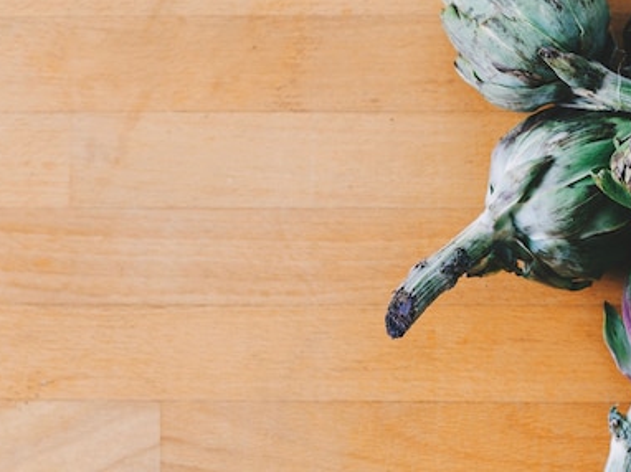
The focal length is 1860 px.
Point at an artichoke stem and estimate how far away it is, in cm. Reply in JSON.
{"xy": [438, 274], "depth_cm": 87.6}
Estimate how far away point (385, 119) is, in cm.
95.9
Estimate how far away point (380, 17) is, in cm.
95.9
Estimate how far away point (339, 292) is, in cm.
96.1
